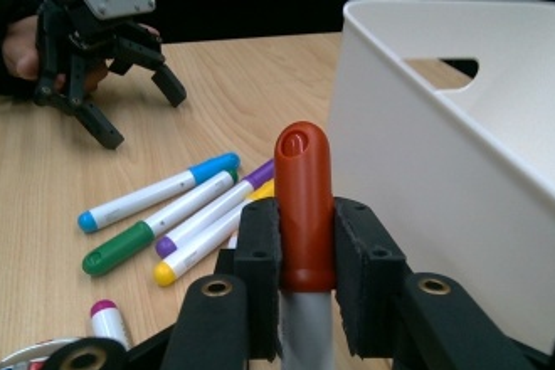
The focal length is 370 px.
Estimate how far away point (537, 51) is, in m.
0.258
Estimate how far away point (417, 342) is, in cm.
6.3
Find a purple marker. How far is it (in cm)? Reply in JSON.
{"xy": [184, 232], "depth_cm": 24.7}
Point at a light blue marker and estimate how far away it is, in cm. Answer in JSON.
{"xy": [116, 209], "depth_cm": 26.1}
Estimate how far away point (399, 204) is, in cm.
16.8
